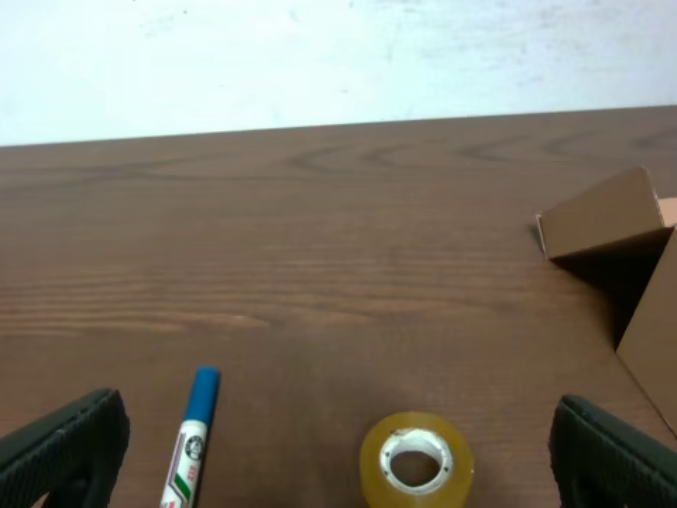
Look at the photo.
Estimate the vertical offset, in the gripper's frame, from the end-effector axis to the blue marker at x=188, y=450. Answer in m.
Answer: down by 0.127 m
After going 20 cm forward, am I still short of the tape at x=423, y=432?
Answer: no
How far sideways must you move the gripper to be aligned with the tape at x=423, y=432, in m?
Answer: right by 0.047 m
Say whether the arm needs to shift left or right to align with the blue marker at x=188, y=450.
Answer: left
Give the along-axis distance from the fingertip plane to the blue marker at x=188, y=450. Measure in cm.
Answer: 10.0 cm
